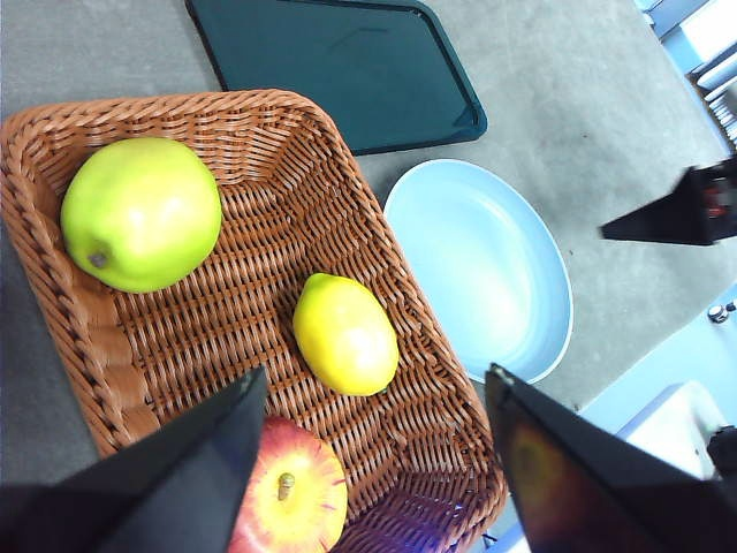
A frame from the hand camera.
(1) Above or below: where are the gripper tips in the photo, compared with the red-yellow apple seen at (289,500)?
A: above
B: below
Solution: A
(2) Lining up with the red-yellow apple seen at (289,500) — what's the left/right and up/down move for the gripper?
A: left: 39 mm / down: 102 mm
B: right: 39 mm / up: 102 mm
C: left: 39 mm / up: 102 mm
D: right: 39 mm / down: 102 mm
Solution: A
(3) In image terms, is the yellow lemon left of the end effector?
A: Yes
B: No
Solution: A
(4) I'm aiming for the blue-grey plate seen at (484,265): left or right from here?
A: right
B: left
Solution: A
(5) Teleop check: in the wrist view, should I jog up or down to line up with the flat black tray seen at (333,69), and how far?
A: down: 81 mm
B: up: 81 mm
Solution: B
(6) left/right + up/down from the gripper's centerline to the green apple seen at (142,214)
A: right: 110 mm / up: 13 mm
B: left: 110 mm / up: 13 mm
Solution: B
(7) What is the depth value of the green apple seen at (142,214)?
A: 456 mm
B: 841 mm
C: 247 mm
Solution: C
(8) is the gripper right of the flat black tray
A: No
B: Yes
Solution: B
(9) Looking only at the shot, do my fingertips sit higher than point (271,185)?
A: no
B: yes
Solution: A
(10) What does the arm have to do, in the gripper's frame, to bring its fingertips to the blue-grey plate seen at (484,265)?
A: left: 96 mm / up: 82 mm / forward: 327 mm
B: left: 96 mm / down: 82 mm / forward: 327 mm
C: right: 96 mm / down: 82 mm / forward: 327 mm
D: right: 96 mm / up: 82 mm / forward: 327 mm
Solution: C
